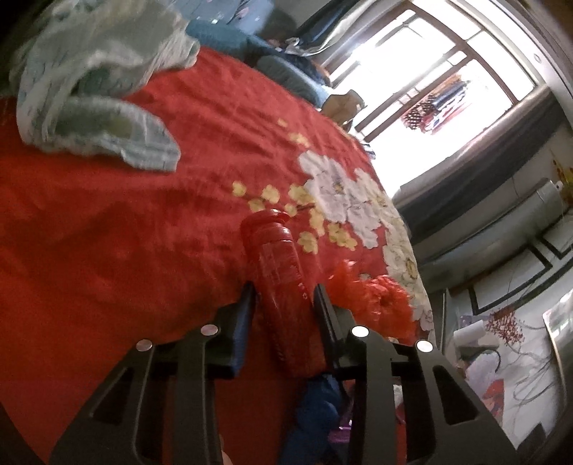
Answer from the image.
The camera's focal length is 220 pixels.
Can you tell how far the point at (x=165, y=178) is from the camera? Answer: 13.3 centimetres or so.
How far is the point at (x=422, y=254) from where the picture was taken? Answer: 189.5 centimetres or so.
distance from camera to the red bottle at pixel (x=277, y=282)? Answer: That's 11.2 centimetres.
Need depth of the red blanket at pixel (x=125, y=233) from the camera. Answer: Its depth is about 10.0 centimetres.
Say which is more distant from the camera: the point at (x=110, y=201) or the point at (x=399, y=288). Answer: The point at (x=399, y=288) is further.
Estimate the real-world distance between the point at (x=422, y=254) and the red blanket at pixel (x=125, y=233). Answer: Best guess: 232.5 centimetres.
